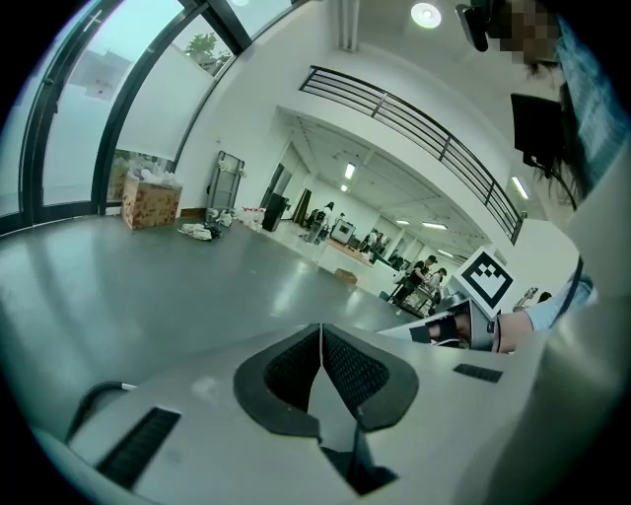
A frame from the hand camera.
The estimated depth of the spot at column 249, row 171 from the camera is 2555 mm.
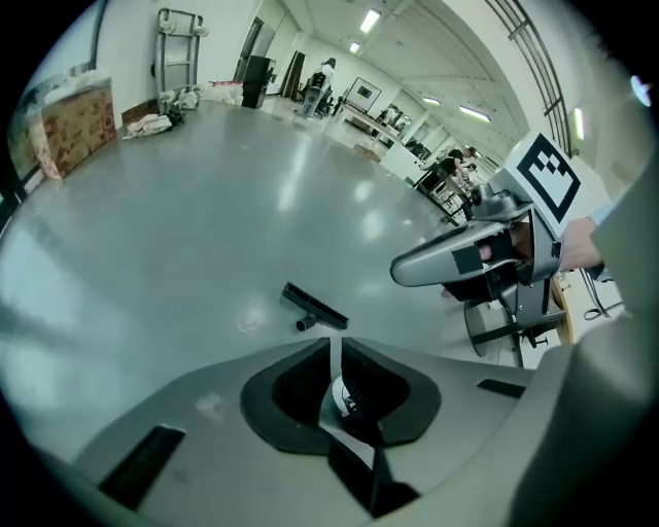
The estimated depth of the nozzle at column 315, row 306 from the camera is 499 mm.
